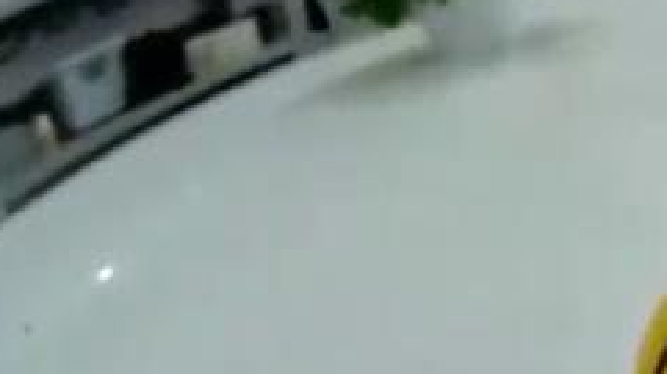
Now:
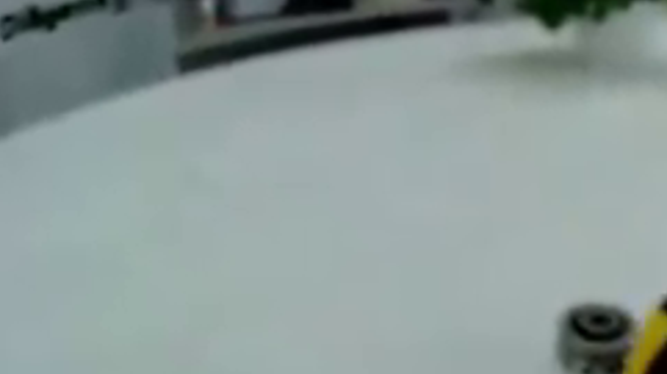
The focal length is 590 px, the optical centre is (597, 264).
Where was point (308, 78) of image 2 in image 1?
[128, 175]
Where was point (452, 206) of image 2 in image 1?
[293, 315]
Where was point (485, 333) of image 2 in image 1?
out of view
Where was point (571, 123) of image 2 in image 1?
[442, 128]
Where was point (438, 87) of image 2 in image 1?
[271, 135]
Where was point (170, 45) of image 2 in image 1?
out of view
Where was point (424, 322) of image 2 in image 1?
out of view
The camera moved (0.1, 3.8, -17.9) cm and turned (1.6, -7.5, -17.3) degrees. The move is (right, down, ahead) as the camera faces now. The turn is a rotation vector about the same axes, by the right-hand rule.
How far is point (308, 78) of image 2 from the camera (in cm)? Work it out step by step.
In image 1: (128, 175)
Lens distortion: too large to triangulate
Estimated depth ≈ 80.6 cm
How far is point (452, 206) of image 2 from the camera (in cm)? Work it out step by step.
In image 1: (293, 315)
Lens distortion: too large to triangulate
Estimated depth ≈ 45.0 cm
